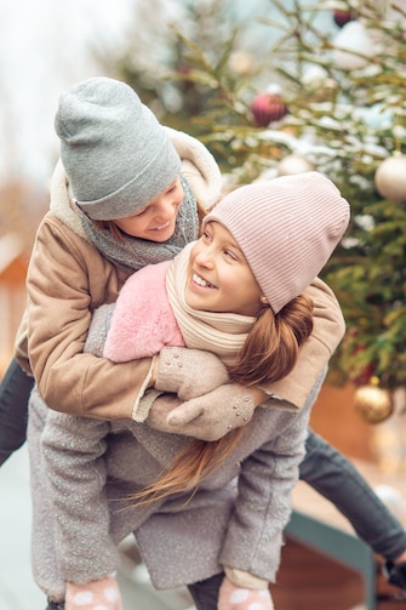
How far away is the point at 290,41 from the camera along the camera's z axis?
12.4ft

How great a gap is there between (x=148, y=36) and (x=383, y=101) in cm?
288

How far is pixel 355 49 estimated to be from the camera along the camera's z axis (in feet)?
10.5

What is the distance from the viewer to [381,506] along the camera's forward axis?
2533 millimetres

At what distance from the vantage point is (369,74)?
3264 millimetres

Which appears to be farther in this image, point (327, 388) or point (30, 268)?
point (327, 388)

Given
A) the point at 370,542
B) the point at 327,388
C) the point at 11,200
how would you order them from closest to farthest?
1. the point at 370,542
2. the point at 327,388
3. the point at 11,200

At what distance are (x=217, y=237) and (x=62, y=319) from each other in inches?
12.3

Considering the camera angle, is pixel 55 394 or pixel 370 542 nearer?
pixel 55 394

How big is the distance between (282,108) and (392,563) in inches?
60.1

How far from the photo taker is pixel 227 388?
1.83 metres

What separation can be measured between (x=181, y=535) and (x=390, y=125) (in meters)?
1.38

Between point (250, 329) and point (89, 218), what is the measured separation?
0.35m

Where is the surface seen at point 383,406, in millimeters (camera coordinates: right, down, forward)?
(519, 293, 3126)

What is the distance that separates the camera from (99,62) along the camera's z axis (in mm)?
6001

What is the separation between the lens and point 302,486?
4129mm

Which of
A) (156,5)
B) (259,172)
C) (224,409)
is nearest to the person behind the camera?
(224,409)

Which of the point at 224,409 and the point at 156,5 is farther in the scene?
the point at 156,5

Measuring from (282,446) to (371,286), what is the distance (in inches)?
40.8

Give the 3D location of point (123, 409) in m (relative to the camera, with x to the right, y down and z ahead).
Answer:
(-0.13, 0.18, 1.83)

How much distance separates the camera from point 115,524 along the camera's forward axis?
2.12 m

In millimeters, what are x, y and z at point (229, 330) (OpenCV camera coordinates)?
(45, 43, 1825)

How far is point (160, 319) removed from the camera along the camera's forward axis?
6.06 ft
